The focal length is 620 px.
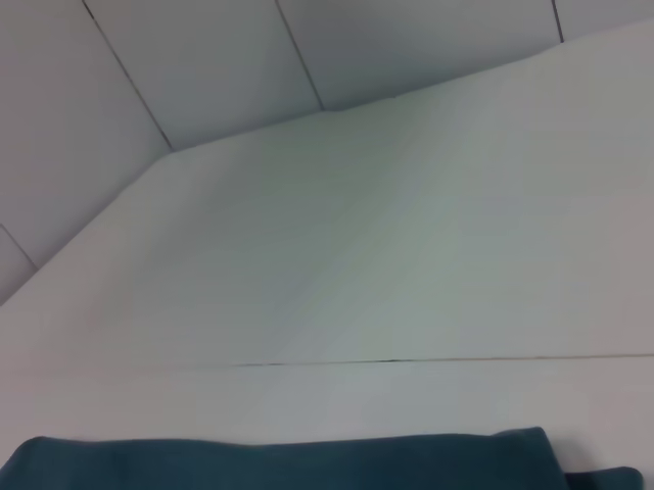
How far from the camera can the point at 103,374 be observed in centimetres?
64.2

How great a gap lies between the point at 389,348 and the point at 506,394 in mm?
109

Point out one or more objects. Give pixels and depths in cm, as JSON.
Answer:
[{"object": "blue shirt", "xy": [287, 464], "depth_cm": 43.1}]

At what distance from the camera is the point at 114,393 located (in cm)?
60.4

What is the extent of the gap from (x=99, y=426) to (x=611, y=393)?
0.433 metres

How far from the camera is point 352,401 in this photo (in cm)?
45.6

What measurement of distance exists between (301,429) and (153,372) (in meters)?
0.214

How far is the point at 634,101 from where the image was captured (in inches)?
25.40

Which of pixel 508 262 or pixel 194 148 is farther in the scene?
pixel 194 148

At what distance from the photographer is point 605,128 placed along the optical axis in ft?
2.055

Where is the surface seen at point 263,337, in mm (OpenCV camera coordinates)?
(-65, 84, 575)

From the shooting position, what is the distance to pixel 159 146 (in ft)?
4.014

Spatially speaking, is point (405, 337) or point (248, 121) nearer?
point (405, 337)

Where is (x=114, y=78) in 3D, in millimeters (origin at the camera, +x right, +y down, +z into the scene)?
(-398, -310, 1142)

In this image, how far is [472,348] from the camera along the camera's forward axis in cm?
44.9

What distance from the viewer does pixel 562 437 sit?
0.361 m

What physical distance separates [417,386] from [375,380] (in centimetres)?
3.6

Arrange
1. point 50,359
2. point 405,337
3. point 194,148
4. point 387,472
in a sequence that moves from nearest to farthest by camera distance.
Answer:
1. point 387,472
2. point 405,337
3. point 50,359
4. point 194,148
